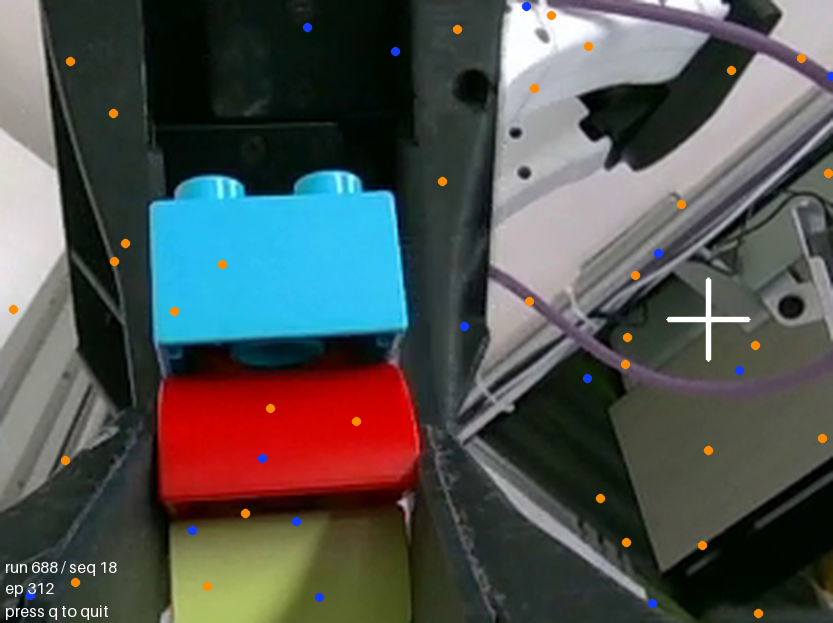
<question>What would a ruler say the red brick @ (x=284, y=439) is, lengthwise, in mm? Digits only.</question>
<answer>33</answer>
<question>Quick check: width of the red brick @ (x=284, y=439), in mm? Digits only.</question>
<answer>18</answer>
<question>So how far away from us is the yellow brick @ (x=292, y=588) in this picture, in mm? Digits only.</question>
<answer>140</answer>
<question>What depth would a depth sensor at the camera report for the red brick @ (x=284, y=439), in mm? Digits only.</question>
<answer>135</answer>
